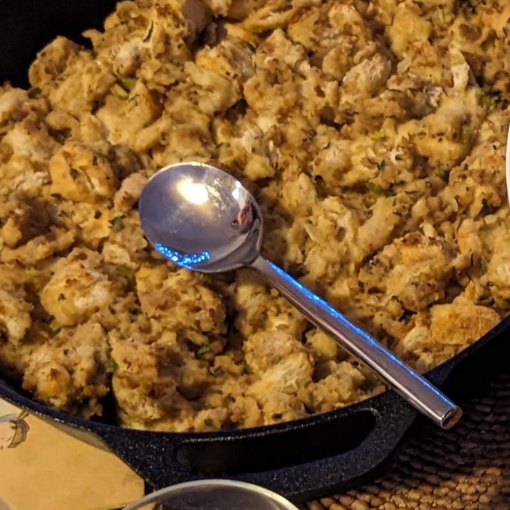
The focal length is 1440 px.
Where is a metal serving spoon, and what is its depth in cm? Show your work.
Pixel: (234, 241)
Edge pixels: (151, 178), (456, 421)
Span in pixels = sqrt((456 - 151)^2 + (421 - 178)^2) = 390 px
Physical span ≈ 17.5 cm
Distance from the camera = focal length * physical span / span in pixels = 1440 * 17.5 / 390 = 64.6 cm
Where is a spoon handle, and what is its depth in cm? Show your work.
Pixel: (363, 348)
Edge pixels: (255, 261), (455, 422)
Span in pixels = sqrt((455 - 255)^2 + (422 - 261)^2) = 257 px
Physical span ≈ 10.3 cm
Distance from the camera = focal length * physical span / span in pixels = 1440 * 10.3 / 257 = 57.7 cm
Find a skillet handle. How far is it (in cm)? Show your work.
Pixel: (276, 452)
Edge pixels: (114, 452), (401, 439)
Span in pixels = sqrt((401 - 114)^2 + (452 - 439)^2) = 287 px
Physical span ≈ 10.9 cm
Distance from the camera = focal length * physical span / span in pixels = 1440 * 10.9 / 287 = 54.7 cm
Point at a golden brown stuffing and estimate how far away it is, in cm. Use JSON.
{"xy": [315, 166], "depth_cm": 66.5}
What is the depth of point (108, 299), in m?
0.637
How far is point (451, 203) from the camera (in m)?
0.635
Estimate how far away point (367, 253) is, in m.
0.635
